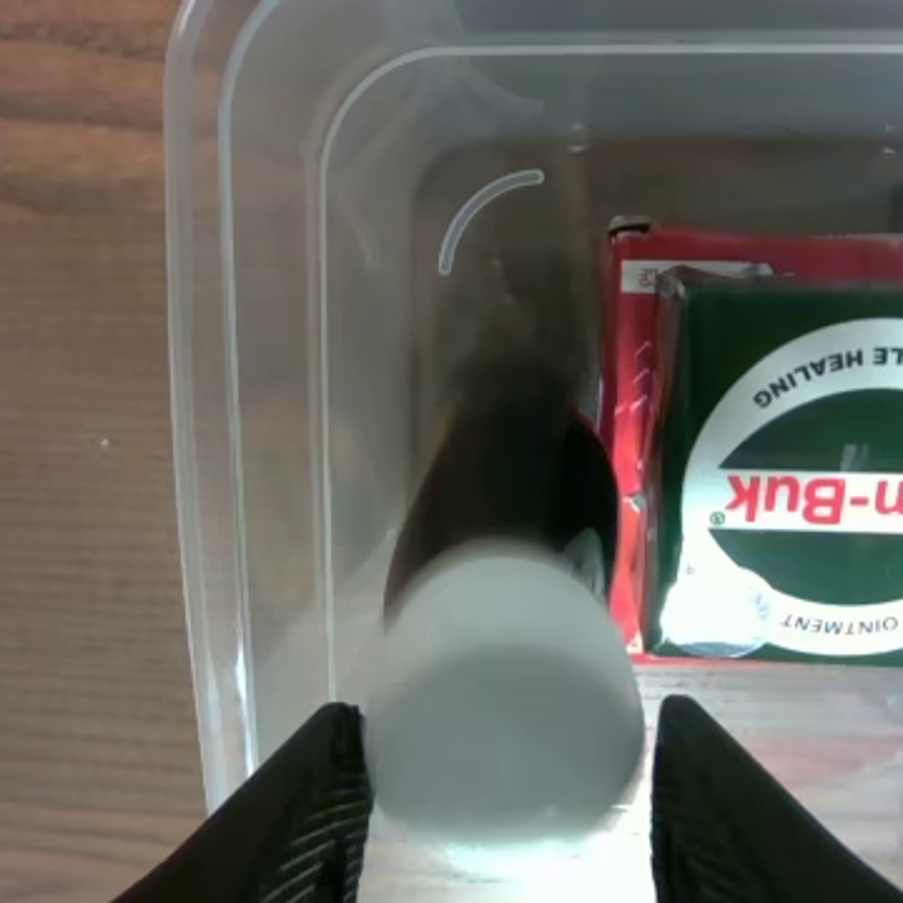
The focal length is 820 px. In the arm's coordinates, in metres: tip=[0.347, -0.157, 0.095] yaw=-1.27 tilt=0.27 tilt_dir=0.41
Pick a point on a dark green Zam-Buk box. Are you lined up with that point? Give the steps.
Dark green Zam-Buk box: at (871, 415)
Spot straight below the gripper: (482, 742)
Offset right in the image ~ 0.056 m
Offset up in the image ~ 0.035 m
Image right, in the arm's axes = (cos(yaw), sin(yaw)) = (cos(-1.27), sin(-1.27)) = (0.296, -0.955)
Image up, in the arm's axes = (-sin(yaw), cos(yaw)) = (0.955, 0.296)
Move = offset right * image right + offset up * image up = 0.056 * (0.296, -0.955) + 0.035 * (0.955, 0.296) = (0.050, -0.043) m
Target = tip + move = (0.347, -0.157) + (0.050, -0.043) = (0.397, -0.200) m
Distance to move = sqrt(0.050**2 + (-0.043)**2) = 0.066 m
Lined up (within 0.02 m)? 0.066 >= 0.02, so no
